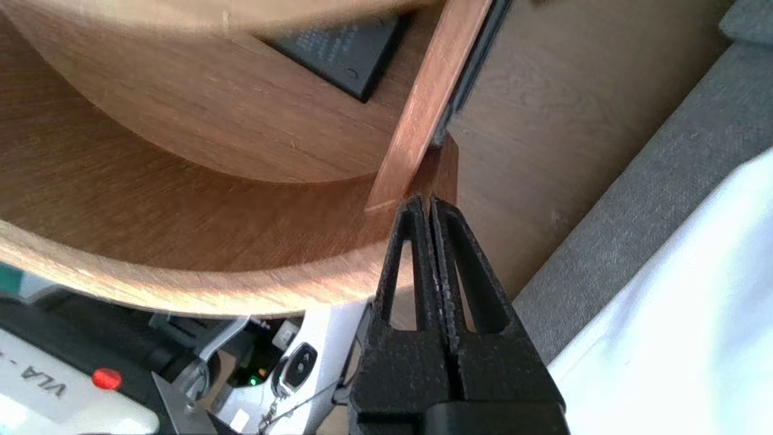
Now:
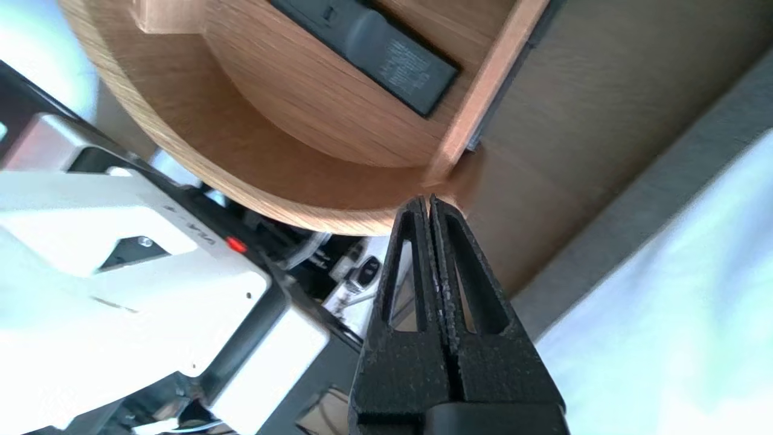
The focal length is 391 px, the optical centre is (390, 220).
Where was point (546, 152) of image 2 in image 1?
[494, 179]
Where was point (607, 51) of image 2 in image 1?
[545, 68]
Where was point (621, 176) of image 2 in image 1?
[575, 199]
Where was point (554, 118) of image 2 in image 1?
[498, 143]
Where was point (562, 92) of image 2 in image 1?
[504, 115]
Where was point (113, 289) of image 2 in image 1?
out of view
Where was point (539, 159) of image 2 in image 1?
[488, 188]
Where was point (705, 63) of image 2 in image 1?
[645, 75]
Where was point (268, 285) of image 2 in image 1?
[155, 431]
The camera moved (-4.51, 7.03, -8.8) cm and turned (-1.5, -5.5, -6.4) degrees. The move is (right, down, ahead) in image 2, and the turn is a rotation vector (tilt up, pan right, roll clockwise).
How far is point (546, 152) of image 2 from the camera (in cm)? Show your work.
In image 1: (494, 179)
Lens distortion: small
Without the rotation = (494, 179) rotated by (1.5, 5.5, 6.4) degrees = (540, 182)
Shift in y = 182 - 152 = 30 px
Pixels from centre = 182 - 220 = -38 px
Depth = (focal length · move down - pixels from centre · move ahead) / shift = (391 · 7.03 - (-38) · (-8.8)) / 30 = (2748.73 - 334.4) / 30 = 2414.33 / 30 = 80.5 cm
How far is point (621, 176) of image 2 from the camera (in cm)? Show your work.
In image 1: (575, 199)
Lens distortion: small
Without the rotation = (575, 199) rotated by (1.5, 5.5, 6.4) degrees = (625, 211)
Shift in y = 211 - 176 = 35 px
Pixels from centre = 211 - 220 = -9 px
Depth = (focal length · move down - pixels from centre · move ahead) / shift = (391 · 7.03 - (-9) · (-8.8)) / 35 = (2748.73 - 79.2) / 35 = 2669.53 / 35 = 76.3 cm
